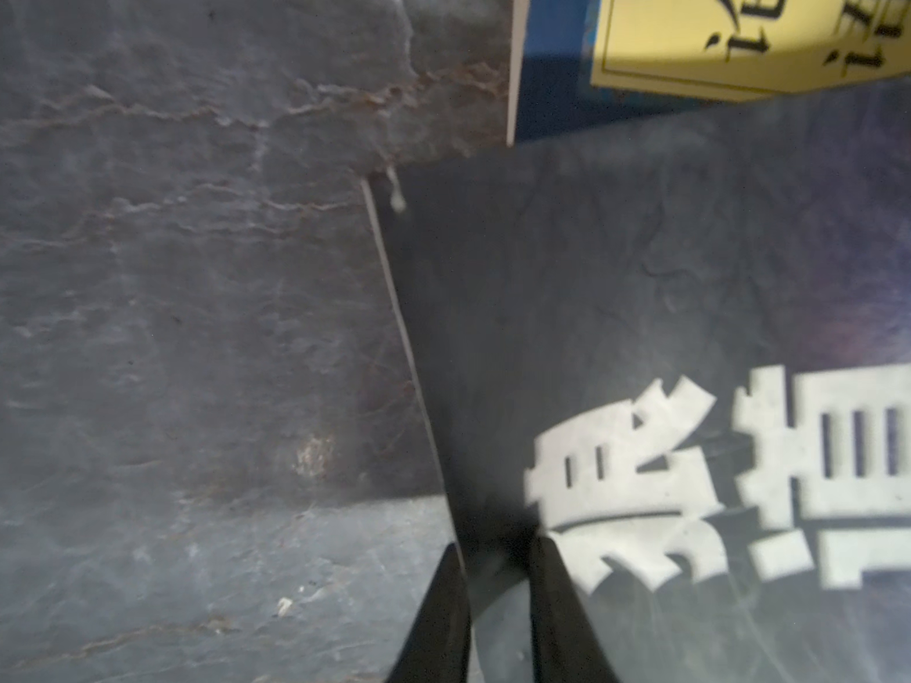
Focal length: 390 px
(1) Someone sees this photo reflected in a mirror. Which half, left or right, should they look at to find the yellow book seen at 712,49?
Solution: Left
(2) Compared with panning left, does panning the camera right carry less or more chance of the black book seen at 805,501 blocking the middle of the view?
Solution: More
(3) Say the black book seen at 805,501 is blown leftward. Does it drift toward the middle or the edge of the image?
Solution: The middle
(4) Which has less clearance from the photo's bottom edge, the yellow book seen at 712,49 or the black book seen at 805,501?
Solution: The black book
